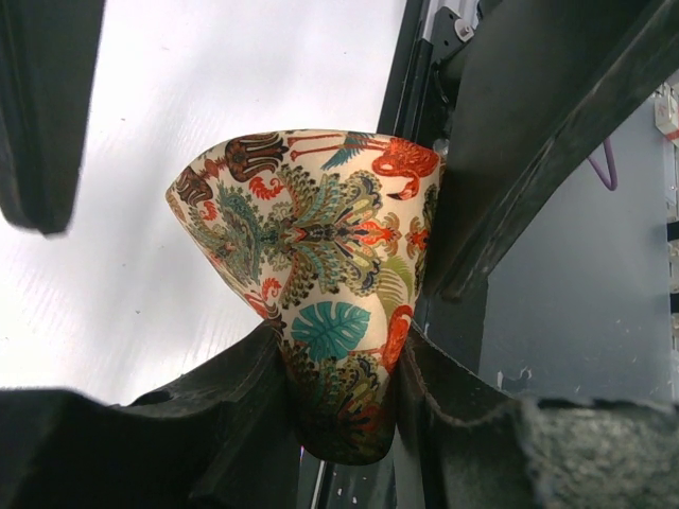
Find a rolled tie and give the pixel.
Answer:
(330, 276)

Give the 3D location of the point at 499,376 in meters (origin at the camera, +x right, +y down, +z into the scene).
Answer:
(0.156, 0.120, 0.440)

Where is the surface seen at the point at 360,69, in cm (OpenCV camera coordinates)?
(2.0, -17.3, 43.1)

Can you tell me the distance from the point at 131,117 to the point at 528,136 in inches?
11.62

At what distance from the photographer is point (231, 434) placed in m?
0.07

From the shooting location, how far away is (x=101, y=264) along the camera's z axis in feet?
0.95

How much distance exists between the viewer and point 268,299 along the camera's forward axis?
108mm

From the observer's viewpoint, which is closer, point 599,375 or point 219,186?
point 219,186

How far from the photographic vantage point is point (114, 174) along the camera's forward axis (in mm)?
303

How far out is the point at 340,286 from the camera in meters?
0.10

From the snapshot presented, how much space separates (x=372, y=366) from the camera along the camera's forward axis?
0.321ft

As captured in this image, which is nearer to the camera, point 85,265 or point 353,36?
point 85,265

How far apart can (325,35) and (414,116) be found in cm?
11.0

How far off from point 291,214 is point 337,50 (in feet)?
1.20

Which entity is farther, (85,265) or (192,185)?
(85,265)

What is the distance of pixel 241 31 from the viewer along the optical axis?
374mm

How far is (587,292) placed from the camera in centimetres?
54.8

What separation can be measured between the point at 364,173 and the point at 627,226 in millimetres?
669
